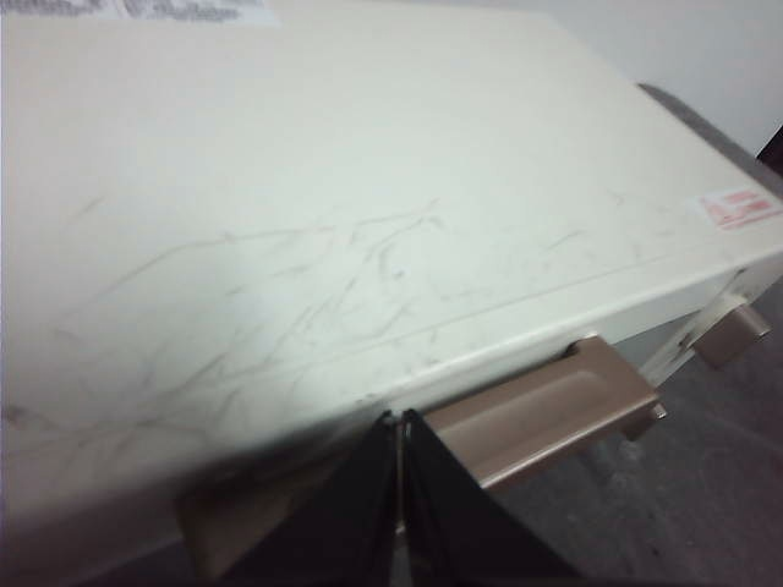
(1) Is the cream-white steamer at (319, 220) within a radius of 10 centimetres around the gripper fingertips?
Solution: yes
